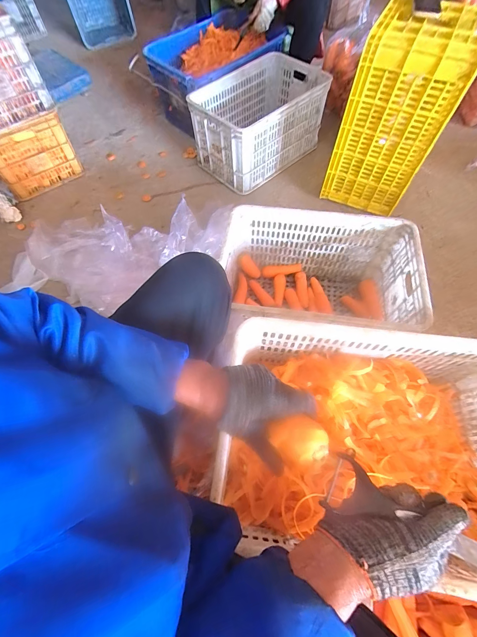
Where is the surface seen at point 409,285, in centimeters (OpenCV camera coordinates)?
(46.2, -8.5, 76.4)

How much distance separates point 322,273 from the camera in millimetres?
1032

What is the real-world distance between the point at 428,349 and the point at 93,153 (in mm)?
1691

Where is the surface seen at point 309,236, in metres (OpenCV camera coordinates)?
(0.223, -0.254, 0.893)

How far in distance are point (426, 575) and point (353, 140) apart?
114.9cm

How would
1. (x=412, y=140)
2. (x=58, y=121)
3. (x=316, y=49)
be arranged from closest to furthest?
(x=412, y=140), (x=58, y=121), (x=316, y=49)

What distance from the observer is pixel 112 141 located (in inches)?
57.70

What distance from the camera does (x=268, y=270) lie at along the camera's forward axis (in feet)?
3.405

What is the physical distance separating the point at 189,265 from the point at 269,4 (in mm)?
1449

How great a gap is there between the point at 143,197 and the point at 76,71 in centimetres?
98.9

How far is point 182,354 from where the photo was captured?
0.351m

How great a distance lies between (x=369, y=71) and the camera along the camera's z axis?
82.8 cm

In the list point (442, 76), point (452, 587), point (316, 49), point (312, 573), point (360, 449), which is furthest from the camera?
point (316, 49)

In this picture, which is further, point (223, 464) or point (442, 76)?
point (442, 76)

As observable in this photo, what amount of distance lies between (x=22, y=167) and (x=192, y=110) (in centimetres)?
77.2

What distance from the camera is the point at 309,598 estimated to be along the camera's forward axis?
23.3 centimetres

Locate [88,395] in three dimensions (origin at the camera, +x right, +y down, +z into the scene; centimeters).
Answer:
(-14.5, 7.5, 26.1)

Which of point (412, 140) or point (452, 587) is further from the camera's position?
point (412, 140)

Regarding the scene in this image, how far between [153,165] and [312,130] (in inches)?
30.14

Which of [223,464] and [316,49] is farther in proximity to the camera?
[316,49]

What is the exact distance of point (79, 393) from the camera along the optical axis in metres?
0.255

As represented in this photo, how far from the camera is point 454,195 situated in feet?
4.159

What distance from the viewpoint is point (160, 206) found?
50.47 inches
